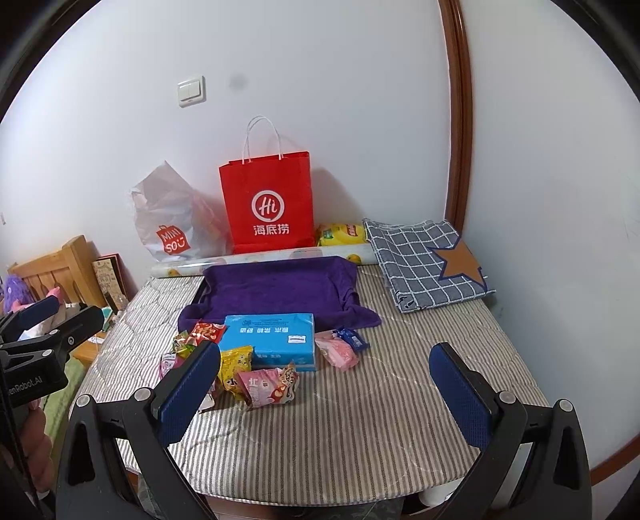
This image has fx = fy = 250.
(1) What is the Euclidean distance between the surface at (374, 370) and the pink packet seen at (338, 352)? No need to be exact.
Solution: 0.07 m
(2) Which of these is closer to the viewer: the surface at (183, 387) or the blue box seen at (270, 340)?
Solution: the surface at (183, 387)
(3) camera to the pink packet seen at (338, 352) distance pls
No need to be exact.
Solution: 0.35 m
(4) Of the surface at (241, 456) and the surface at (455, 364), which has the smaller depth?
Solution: the surface at (455, 364)
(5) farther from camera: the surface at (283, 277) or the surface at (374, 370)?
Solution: the surface at (283, 277)
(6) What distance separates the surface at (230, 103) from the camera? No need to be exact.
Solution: 0.54 m
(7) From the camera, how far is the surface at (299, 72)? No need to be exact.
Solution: 0.51 m
